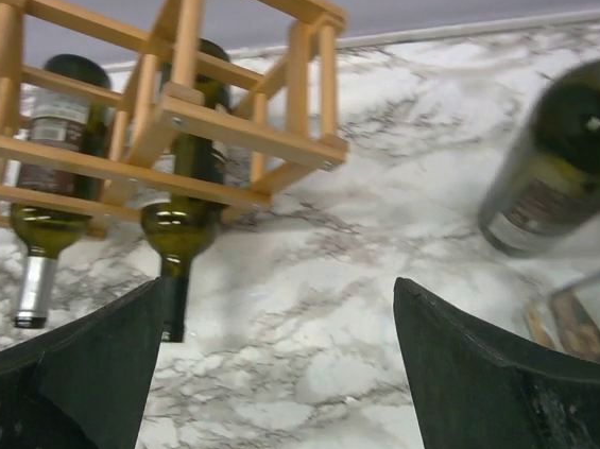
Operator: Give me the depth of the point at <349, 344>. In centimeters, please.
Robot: approx. 40.1 cm
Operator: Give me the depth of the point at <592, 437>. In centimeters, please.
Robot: approx. 5.3 cm
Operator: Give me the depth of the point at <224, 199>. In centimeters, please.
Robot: approx. 35.5 cm
